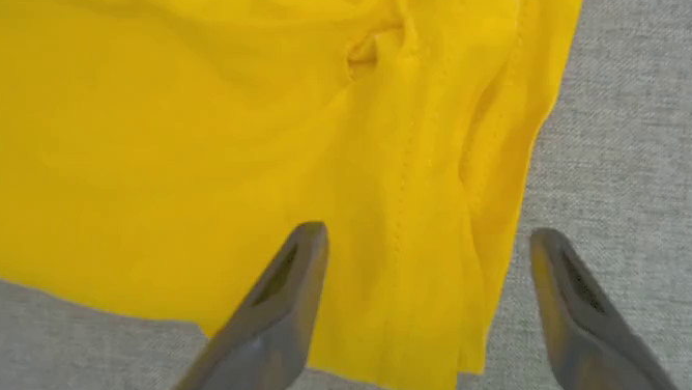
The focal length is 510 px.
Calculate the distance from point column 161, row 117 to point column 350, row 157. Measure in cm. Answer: 5.1 cm
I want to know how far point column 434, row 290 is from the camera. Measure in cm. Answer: 11.2 cm
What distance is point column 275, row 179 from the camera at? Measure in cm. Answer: 12.8 cm
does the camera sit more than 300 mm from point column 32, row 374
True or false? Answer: false
